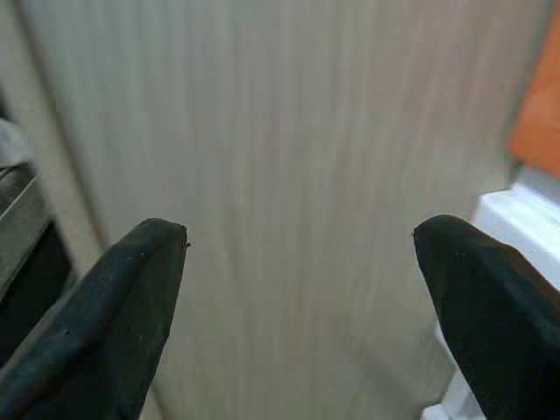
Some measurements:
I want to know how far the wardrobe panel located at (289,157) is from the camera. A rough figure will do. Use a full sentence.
The wardrobe panel located at (289,157) has a depth from the camera of 18 centimetres.

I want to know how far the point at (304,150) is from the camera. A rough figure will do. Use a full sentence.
The point at (304,150) has a depth from the camera of 18 centimetres.

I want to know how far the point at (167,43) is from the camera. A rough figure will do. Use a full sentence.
The point at (167,43) has a depth from the camera of 14 centimetres.

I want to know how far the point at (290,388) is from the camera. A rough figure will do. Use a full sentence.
The point at (290,388) has a depth from the camera of 29 centimetres.

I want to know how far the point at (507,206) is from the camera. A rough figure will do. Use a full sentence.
The point at (507,206) has a depth from the camera of 21 centimetres.

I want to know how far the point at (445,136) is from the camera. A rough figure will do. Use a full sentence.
The point at (445,136) has a depth from the camera of 19 centimetres.

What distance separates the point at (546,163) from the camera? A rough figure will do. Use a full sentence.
The z-distance from the camera to the point at (546,163) is 19 centimetres.

